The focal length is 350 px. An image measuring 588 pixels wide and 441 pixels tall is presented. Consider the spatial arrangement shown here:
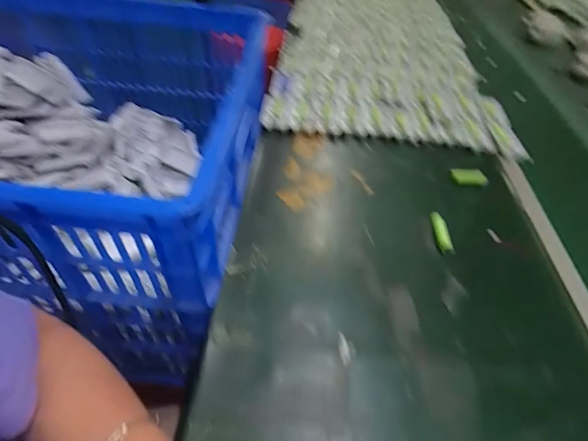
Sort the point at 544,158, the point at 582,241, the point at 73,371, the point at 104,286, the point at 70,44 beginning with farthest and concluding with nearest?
the point at 582,241, the point at 544,158, the point at 70,44, the point at 104,286, the point at 73,371

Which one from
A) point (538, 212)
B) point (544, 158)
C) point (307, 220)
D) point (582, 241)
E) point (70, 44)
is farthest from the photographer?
point (582, 241)

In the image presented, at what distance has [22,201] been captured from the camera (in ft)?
0.876

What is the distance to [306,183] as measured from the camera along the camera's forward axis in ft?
1.718

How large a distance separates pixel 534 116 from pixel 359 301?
58.7 cm

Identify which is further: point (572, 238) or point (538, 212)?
point (572, 238)

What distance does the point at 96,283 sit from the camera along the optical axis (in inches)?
14.06

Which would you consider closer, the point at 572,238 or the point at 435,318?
the point at 435,318

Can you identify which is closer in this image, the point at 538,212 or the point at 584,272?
the point at 538,212

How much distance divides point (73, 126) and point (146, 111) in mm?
131

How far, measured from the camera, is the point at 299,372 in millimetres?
325

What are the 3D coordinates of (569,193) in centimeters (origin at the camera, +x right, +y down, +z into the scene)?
(63.6, -6.1, 80.8)

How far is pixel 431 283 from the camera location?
1.348ft

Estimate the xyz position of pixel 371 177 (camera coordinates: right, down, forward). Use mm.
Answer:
(120, -67, 546)

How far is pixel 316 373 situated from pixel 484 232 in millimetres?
315

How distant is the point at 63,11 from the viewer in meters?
0.652

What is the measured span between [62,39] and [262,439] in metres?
0.762

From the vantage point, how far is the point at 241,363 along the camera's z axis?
1.076 ft

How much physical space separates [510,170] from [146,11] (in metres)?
0.684

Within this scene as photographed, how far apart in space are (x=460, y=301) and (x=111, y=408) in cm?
35.6

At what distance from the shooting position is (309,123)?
60.8 cm

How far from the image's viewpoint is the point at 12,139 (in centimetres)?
59.6

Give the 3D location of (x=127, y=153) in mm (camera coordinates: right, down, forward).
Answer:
(-300, -120, 631)
